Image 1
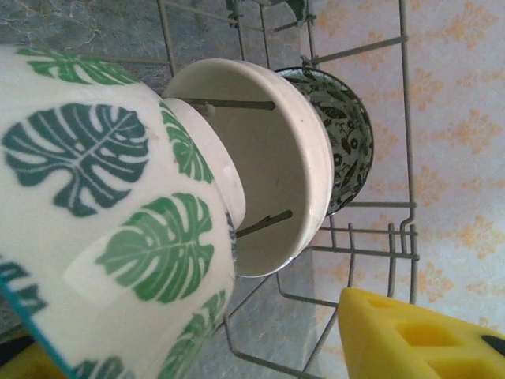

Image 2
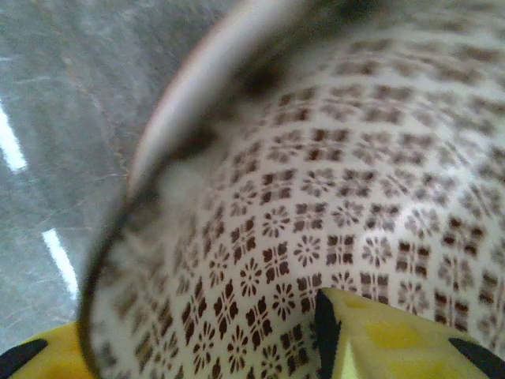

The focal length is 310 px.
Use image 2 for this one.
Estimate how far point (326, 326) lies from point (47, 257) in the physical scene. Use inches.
3.8

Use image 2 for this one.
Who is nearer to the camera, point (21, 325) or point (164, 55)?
point (164, 55)

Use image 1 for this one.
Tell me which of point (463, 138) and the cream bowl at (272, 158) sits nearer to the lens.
cream bowl at (272, 158)

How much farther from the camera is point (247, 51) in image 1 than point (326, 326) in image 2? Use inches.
10.6

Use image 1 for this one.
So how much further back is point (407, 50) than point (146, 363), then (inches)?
15.4

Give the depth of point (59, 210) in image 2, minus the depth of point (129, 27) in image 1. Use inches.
-4.6

